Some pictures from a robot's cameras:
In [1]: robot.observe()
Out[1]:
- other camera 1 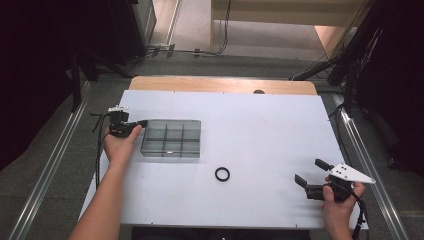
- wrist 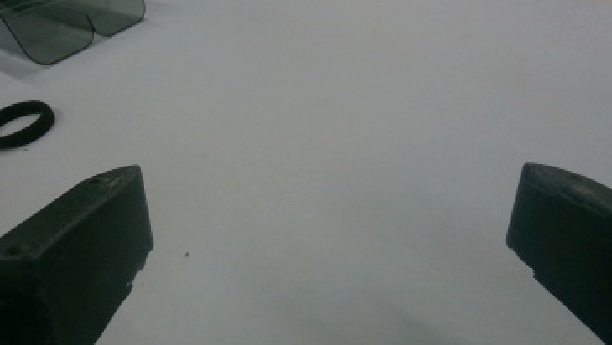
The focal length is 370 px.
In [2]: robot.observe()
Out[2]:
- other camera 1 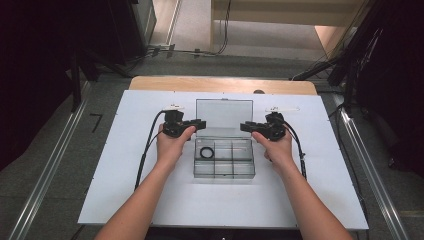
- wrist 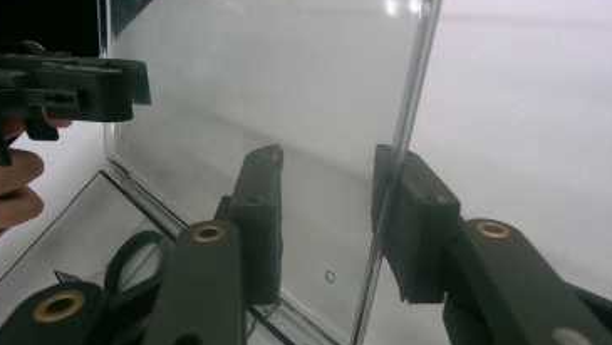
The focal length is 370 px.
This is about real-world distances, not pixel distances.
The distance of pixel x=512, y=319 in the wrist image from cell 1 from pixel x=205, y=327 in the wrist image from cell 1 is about 4.2 inches.
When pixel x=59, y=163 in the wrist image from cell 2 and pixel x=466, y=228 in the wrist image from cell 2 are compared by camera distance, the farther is pixel x=59, y=163 in the wrist image from cell 2.
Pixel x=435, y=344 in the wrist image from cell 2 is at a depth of 5.0 inches.
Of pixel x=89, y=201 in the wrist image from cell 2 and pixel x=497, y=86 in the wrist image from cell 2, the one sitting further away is pixel x=89, y=201 in the wrist image from cell 2.
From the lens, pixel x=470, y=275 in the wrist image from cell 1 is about 5.4 inches away.
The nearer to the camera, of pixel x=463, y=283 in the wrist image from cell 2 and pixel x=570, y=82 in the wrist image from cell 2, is pixel x=463, y=283 in the wrist image from cell 2.
